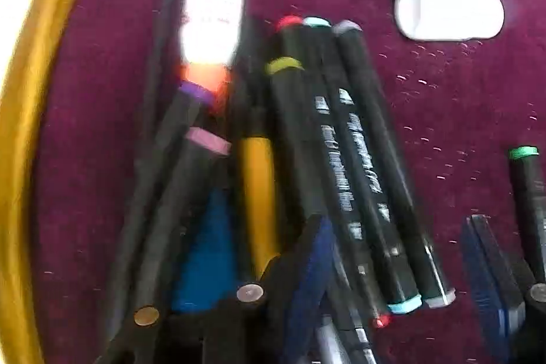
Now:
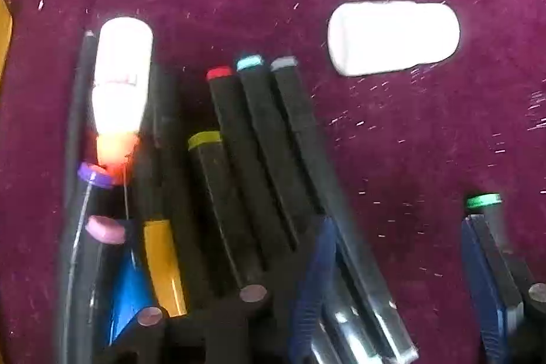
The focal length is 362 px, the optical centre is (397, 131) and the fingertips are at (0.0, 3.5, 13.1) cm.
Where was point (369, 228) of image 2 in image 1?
[428, 171]
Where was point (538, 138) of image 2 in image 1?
out of view
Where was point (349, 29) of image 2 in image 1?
out of view
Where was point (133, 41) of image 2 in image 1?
out of view
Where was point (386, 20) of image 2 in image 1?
out of view
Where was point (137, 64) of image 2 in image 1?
[230, 6]
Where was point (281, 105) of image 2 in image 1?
[345, 63]
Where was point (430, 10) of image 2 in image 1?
out of view
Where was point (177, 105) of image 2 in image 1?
[262, 49]
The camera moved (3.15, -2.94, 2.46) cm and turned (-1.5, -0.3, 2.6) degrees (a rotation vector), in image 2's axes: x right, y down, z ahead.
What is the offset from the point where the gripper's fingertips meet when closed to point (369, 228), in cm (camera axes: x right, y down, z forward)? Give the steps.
In image 1: (428, 171)
Lens distortion: small
With the camera's turn undone = (428, 171) rotated by (1.5, 0.3, -2.6) degrees = (431, 160)
Parallax in y = 160 - 228 = -68 px
Pixels from centre = 160 - 131 = 29 px
Depth = (focal length * move down - pixels from centre * move ahead) / parallax = (362 * (-2.94) - 29 * 2.46) / (-68) = (-1064.28 - 71.34) / (-68) = -1135.62 / (-68) = 16.7 cm
Right of the camera ≈ -1.3 cm
Down from the camera ≈ 4.6 cm
From the fingertips = (right, down, depth) - fingertips = (-1.3, 4.6, 16.7) - (0.0, 3.5, 13.1) = (-1.3, 1.1, 3.6) cm
Is that point where the fingertips would close? no
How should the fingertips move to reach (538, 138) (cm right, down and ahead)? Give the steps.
In image 1: out of view, so can't triangulate
Depth by eye ≈ 21.3 cm
Right of the camera ≈ 8.7 cm
Down from the camera ≈ 0.4 cm
From the fingertips = (right, down, depth) - fingertips = (8.7, 0.4, 21.3) - (0.0, 3.5, 13.1) = (8.7, -3.1, 8.2) cm
Is that point where the fingertips would close? no
